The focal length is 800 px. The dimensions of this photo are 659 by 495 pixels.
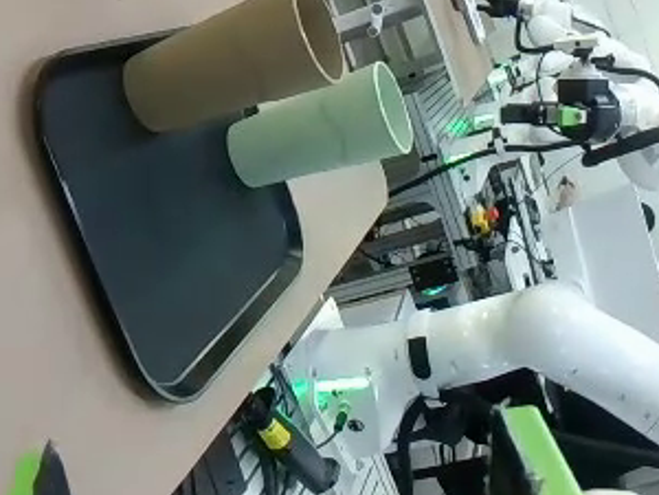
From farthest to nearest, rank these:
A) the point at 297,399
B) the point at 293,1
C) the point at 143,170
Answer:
the point at 297,399, the point at 143,170, the point at 293,1

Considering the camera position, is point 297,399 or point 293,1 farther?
point 297,399

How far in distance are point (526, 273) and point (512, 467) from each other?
264.1 centimetres

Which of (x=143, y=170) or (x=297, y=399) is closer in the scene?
(x=143, y=170)

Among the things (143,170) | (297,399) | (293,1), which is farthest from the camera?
(297,399)

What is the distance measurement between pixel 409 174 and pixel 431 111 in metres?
0.22

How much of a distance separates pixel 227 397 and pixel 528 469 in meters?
0.53

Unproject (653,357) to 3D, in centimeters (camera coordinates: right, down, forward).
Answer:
(41.6, 14.8, 96.6)

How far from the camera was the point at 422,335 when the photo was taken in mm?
1069

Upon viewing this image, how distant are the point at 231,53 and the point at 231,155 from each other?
0.650ft

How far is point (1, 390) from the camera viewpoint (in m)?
0.41

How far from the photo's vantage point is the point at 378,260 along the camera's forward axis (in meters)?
2.79

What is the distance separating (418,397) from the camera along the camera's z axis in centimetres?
117.3

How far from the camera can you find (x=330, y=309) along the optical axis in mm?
1203

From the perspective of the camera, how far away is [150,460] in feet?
1.70

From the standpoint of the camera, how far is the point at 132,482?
49.5 cm

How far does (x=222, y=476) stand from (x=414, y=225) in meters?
1.96

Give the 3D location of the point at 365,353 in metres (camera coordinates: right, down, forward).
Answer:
(0.050, 0.145, 1.087)

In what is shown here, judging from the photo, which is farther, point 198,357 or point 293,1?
point 198,357

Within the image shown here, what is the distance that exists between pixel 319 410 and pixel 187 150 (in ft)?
1.61

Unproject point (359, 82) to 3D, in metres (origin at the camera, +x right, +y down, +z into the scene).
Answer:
(0.026, -0.141, 0.676)

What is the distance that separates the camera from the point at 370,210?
1.11 metres

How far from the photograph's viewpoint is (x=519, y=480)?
0.395 ft
